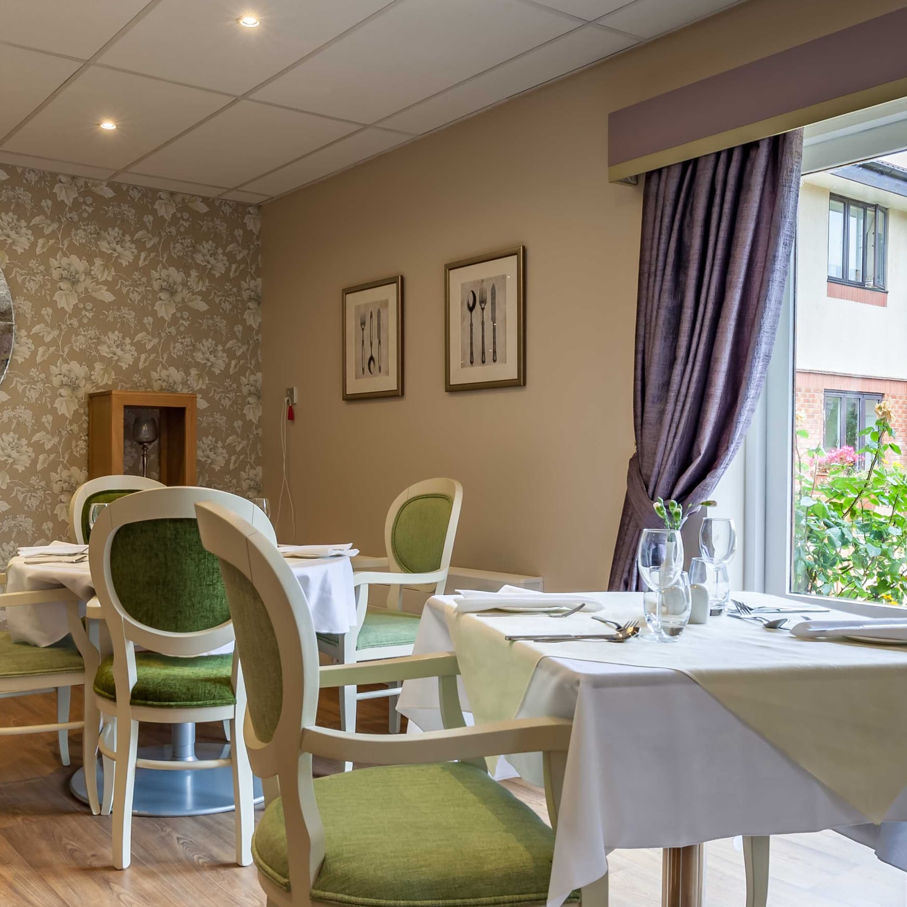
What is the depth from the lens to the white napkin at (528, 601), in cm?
206.2
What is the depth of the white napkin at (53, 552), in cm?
356.4
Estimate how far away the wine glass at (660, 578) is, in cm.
183.1
